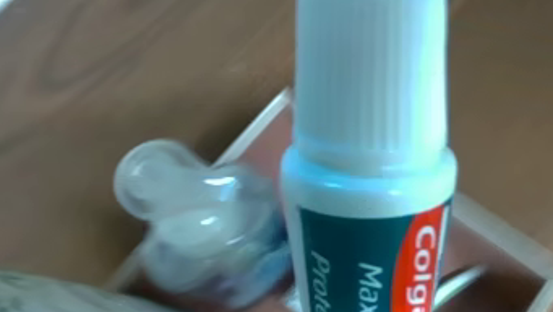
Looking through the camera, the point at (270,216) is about 29.6 cm away.
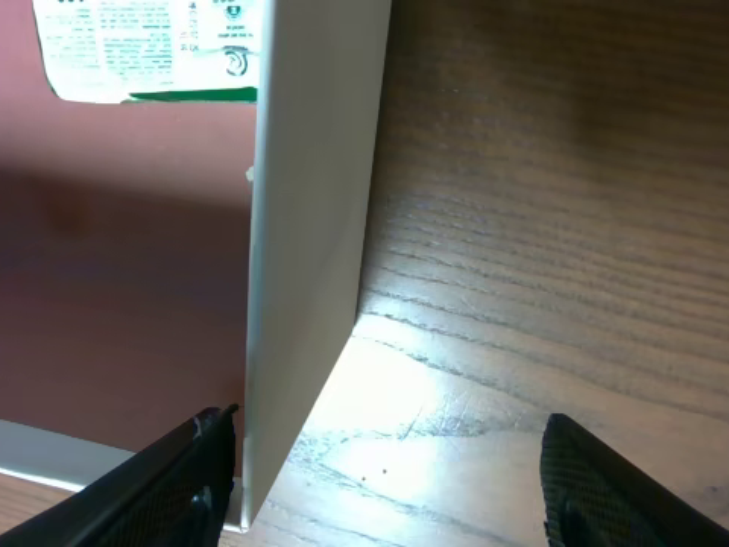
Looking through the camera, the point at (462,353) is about 17.4 cm away.
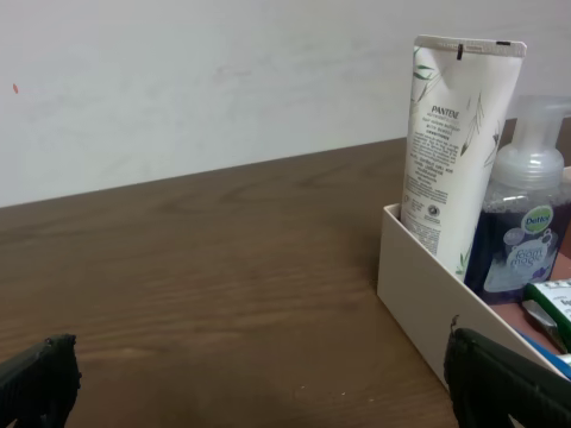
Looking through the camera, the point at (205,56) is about 52.8 cm away.
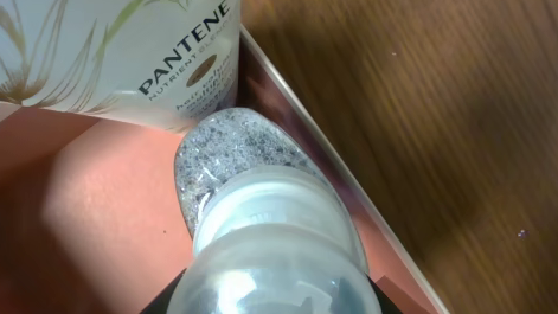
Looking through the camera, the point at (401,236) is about 25.3 cm away.
